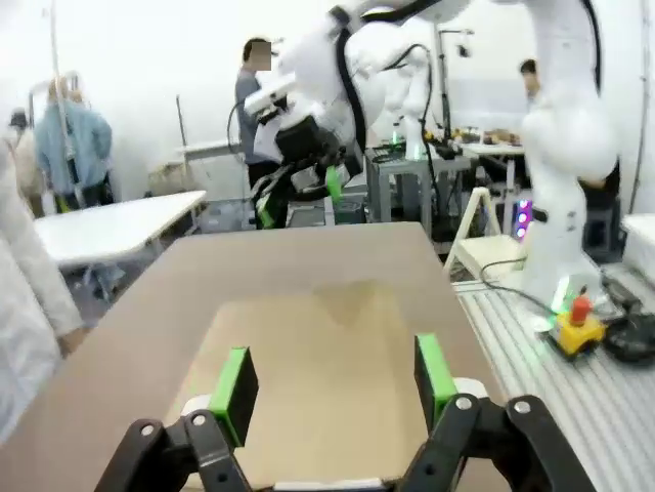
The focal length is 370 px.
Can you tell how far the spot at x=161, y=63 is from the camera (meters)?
Approximately 3.53 m
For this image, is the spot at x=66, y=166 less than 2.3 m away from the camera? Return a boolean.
True
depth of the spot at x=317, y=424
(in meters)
Approximately 0.24 m
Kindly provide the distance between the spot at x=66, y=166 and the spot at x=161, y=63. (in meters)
Approximately 2.59 m
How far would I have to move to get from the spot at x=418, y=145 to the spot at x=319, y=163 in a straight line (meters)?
Approximately 2.00 m
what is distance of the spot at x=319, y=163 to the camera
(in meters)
Approximately 0.45 m
